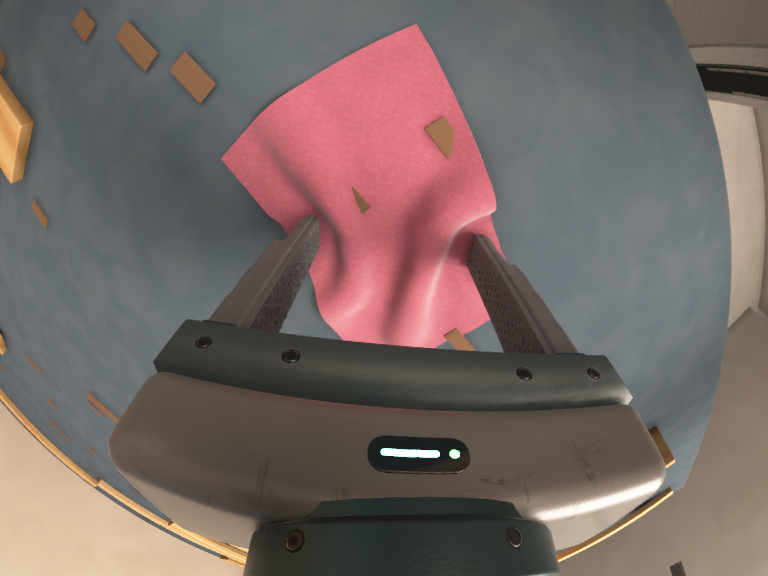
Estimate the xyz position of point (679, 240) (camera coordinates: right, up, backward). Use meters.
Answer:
(0.262, 0.042, -0.194)

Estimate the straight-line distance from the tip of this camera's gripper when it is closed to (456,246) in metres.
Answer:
0.041

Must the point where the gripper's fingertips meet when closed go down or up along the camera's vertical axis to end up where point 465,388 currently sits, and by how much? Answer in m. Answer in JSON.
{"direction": "down", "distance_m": 0.054}

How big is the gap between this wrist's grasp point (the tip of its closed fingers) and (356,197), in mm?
38

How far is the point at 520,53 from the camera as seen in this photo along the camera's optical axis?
0.467ft

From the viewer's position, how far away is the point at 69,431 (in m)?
0.448

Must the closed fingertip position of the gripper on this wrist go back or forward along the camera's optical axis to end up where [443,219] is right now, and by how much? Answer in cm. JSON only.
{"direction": "back", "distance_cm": 2.4}

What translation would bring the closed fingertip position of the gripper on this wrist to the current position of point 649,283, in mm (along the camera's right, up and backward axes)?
(231, -27, -11)

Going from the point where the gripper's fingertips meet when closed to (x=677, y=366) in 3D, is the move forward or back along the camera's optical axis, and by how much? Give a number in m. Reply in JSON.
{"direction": "forward", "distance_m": 0.068}

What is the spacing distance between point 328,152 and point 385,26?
8.5 cm

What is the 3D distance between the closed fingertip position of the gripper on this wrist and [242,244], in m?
0.108

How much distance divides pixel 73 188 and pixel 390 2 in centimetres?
29.9

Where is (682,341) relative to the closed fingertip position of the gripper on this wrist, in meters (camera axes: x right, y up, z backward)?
(0.341, -0.093, -0.047)

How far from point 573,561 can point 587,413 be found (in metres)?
2.060

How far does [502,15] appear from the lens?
0.131 metres

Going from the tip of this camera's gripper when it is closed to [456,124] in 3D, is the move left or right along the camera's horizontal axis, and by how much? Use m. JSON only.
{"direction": "right", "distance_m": 0.035}

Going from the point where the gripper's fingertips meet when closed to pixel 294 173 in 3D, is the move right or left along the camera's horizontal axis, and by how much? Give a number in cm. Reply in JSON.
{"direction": "left", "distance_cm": 6.1}

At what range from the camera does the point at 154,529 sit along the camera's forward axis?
0.943 m

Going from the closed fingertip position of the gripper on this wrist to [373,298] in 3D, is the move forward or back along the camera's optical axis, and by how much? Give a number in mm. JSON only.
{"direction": "forward", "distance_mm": 22}

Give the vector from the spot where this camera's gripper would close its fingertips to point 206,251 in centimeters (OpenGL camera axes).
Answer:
(-14.1, -0.3, -0.7)
